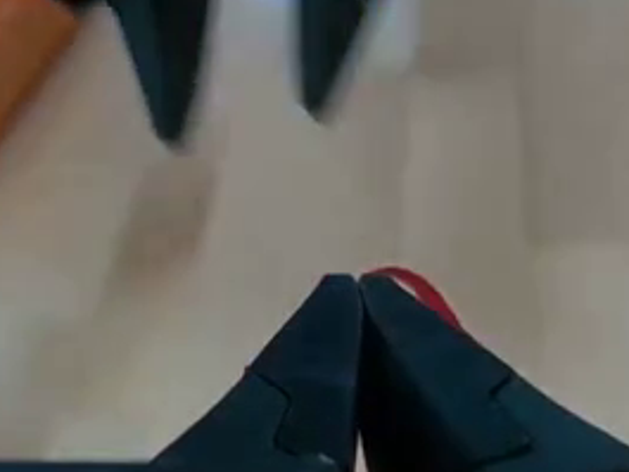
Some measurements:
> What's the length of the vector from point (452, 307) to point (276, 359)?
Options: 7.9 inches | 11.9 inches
7.9 inches
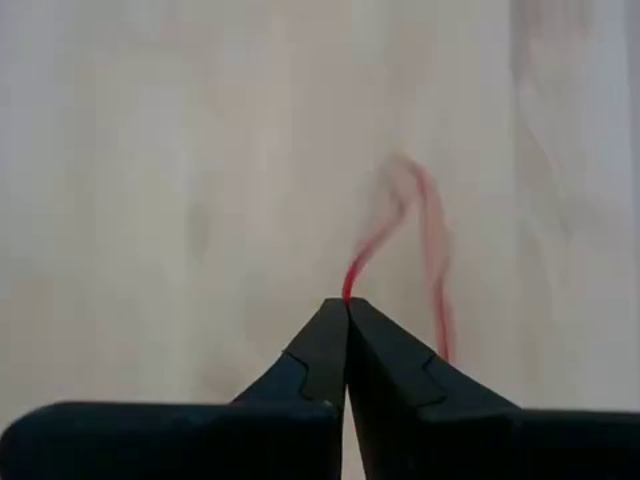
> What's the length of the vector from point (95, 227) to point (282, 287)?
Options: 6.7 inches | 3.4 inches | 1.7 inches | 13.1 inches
3.4 inches
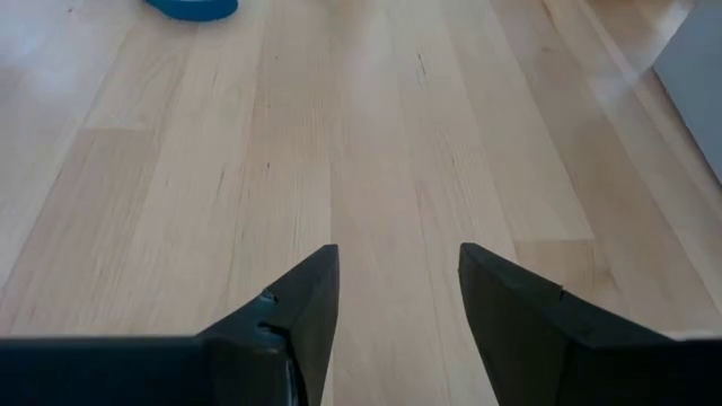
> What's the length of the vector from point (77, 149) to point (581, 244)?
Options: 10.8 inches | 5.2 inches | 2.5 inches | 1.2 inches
10.8 inches
